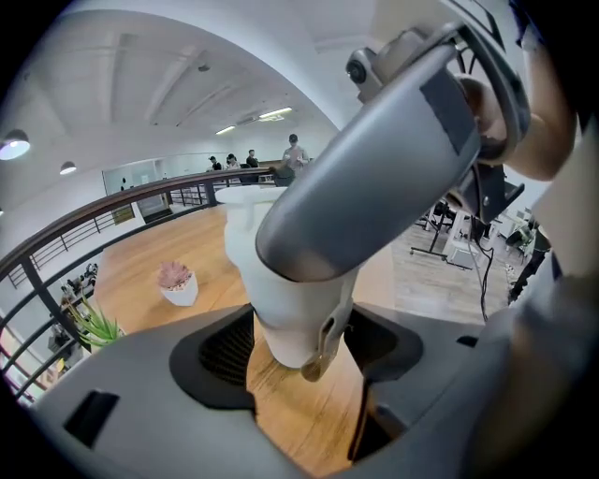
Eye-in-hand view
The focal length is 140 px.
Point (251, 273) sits 6.4 centimetres from the camera.
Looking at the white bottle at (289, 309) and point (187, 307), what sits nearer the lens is the white bottle at (289, 309).
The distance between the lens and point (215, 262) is 32.4 centimetres.
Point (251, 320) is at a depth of 7.7 centimetres.
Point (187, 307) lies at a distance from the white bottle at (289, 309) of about 25.1 centimetres.
